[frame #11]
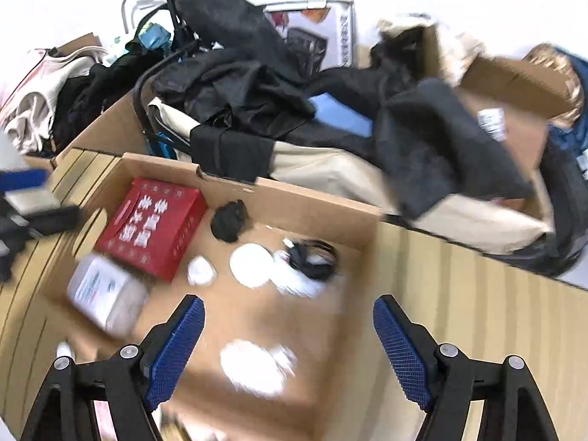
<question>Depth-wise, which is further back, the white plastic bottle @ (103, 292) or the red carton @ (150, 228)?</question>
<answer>red carton</answer>
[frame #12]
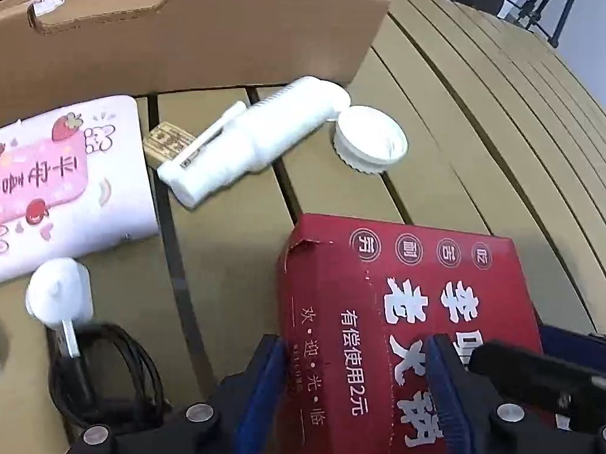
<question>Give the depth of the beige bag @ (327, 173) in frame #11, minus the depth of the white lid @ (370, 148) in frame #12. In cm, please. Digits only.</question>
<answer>15.3</answer>
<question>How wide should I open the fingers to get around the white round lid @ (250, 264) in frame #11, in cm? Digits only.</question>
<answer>4.2</answer>
